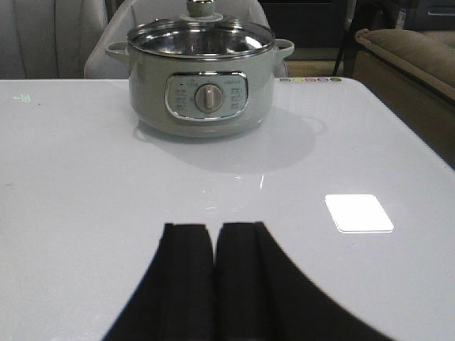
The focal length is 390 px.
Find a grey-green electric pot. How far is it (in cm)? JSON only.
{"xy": [201, 66], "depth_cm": 53.8}
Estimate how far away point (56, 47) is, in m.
1.460
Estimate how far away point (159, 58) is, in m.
0.546
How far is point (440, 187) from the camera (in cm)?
51.8
